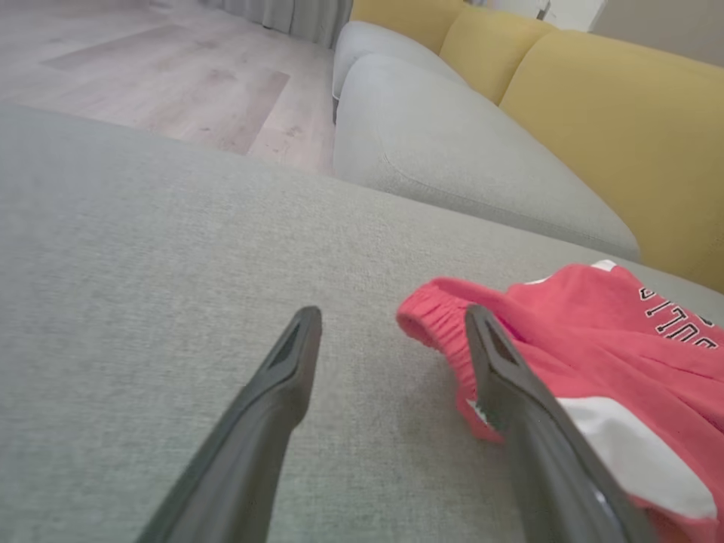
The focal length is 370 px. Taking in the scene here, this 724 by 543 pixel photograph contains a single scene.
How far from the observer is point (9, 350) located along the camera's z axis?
144 millimetres

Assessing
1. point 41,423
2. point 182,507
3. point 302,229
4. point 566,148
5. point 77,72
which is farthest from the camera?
point 77,72

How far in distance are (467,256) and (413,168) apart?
30.1 cm

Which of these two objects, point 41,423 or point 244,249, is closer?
point 41,423

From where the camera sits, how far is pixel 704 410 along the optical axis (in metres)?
0.170

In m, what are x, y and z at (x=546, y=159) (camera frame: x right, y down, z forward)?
(0.413, -0.252, 0.806)

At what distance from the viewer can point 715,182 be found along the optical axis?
1.987 ft

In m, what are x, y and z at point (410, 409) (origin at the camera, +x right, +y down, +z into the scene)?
(0.023, 0.065, 0.170)

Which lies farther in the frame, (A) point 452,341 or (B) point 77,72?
(B) point 77,72

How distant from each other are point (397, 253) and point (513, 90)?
56.79 inches

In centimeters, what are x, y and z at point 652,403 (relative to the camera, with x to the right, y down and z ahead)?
(13.8, 6.3, 16.0)

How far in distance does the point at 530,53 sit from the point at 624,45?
439 mm

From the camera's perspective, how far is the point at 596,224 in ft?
2.057

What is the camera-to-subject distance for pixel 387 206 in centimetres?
35.0

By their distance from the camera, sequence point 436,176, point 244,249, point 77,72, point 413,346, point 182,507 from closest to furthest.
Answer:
point 182,507, point 413,346, point 244,249, point 436,176, point 77,72

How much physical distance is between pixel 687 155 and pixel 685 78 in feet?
0.692

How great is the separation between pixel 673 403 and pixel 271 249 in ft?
0.760

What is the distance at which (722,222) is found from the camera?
589 millimetres

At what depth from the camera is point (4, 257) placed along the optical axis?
177 mm

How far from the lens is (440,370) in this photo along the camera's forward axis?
7.61 inches

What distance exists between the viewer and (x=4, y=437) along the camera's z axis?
0.122 m

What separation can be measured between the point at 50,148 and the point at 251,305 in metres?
0.202
